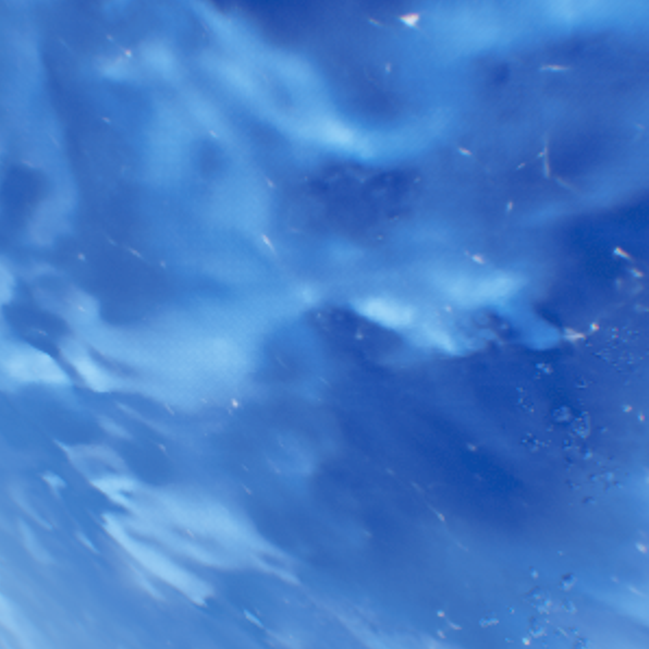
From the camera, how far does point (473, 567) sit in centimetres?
960

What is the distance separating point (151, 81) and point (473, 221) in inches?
163

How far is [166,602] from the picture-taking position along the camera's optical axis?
1411cm

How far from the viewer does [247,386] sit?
1003 centimetres

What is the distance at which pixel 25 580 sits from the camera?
1718 cm

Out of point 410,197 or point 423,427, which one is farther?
point 423,427

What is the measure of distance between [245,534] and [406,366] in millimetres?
4972

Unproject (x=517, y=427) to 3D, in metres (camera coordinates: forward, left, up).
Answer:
(8.30, -2.17, -1.24)

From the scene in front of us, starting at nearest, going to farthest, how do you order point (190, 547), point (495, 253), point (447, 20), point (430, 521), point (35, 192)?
point (447, 20)
point (495, 253)
point (430, 521)
point (35, 192)
point (190, 547)

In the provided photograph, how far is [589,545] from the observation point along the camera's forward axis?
338 inches

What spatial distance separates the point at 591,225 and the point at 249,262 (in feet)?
13.1

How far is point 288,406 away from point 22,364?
5.82m

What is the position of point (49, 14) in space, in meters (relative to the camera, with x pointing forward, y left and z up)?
(8.66, 3.46, 3.81)

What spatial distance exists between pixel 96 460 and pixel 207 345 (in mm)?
4531

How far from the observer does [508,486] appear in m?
8.73

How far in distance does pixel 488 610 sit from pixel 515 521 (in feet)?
5.93

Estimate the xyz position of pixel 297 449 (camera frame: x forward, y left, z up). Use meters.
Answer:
(10.15, 0.45, -1.88)

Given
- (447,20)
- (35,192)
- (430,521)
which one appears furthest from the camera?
(35,192)

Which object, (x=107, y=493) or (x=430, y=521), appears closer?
(x=430, y=521)

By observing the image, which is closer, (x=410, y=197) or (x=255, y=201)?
(x=410, y=197)

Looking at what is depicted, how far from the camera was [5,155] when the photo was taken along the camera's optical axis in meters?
10.2

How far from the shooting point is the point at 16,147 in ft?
32.7

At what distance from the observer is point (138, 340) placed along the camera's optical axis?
1068 cm
